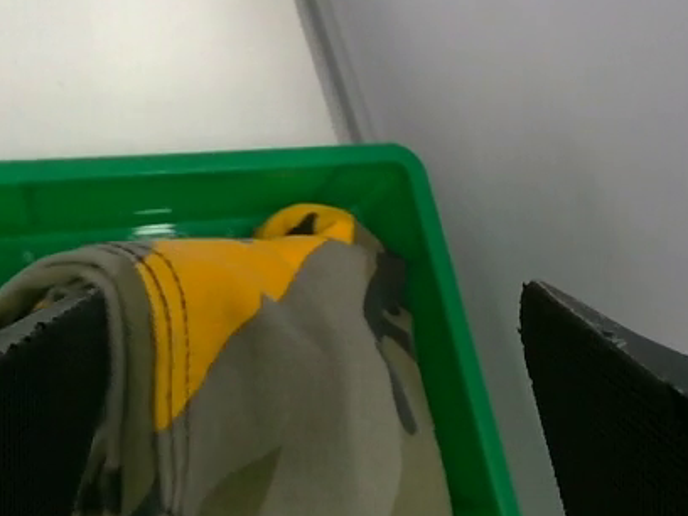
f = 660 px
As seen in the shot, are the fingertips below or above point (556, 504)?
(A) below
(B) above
(B) above
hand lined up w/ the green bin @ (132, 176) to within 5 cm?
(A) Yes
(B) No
(B) No
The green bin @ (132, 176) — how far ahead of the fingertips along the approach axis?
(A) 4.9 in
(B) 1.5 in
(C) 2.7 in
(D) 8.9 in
(A) 4.9 in
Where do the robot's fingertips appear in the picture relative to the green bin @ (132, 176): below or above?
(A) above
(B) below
(B) below
